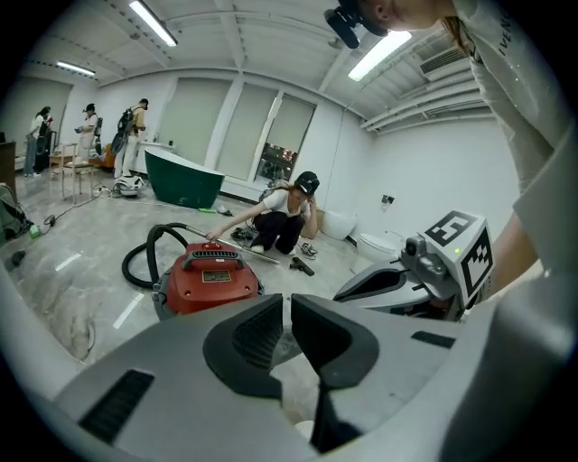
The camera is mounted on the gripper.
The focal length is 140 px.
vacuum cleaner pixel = (209, 276)
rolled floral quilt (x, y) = Not found.
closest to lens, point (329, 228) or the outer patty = No outer patty in view.
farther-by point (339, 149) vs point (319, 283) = 158 cm.
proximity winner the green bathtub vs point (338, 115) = The green bathtub.
